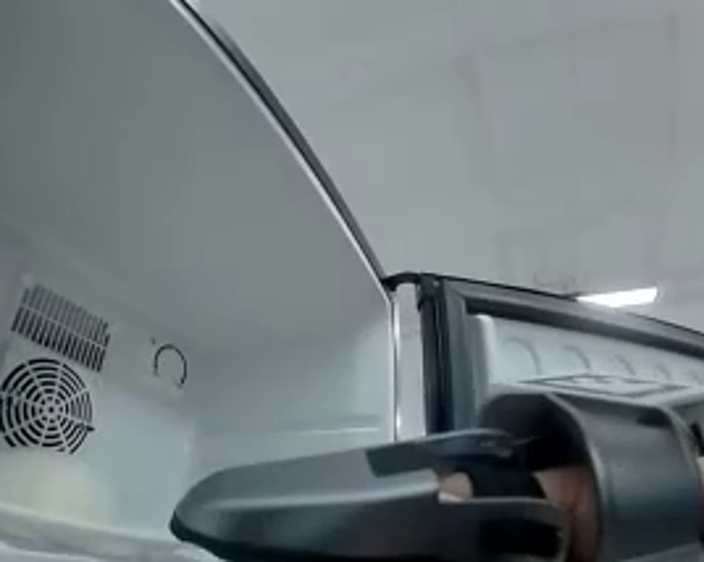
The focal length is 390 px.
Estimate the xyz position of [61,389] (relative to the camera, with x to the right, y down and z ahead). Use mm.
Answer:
(-211, 73, 232)

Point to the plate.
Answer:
(53, 526)

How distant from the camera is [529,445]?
4.38 inches

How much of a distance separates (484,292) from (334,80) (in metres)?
2.720

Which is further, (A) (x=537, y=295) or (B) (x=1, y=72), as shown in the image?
(A) (x=537, y=295)

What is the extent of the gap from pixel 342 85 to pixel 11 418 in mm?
2943

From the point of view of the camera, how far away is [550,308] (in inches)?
15.25

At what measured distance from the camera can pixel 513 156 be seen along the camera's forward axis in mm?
3284

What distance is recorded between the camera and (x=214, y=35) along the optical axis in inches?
7.50

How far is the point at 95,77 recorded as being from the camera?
177mm

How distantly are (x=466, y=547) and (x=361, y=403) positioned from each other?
0.241 m

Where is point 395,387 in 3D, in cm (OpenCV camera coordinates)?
(3.8, 8.5, 33.0)

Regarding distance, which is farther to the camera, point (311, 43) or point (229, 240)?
point (311, 43)

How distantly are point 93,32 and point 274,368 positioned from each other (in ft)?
0.995

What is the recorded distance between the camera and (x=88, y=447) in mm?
243

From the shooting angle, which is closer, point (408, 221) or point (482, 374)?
point (482, 374)

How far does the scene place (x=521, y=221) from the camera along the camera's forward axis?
147.76 inches

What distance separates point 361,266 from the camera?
331 mm
